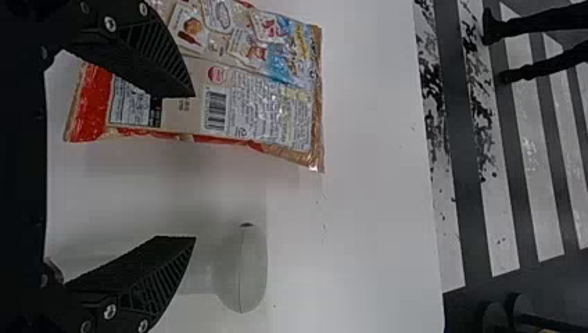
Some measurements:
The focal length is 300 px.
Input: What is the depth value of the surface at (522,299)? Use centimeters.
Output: 207.2 cm
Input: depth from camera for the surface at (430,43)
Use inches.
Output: 76.4 in
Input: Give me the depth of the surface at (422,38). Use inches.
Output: 74.9 in
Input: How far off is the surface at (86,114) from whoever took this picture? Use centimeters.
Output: 21.5 cm
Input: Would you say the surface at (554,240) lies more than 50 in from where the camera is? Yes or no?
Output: yes
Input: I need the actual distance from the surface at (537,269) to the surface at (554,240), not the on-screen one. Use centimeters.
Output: 45.4 cm
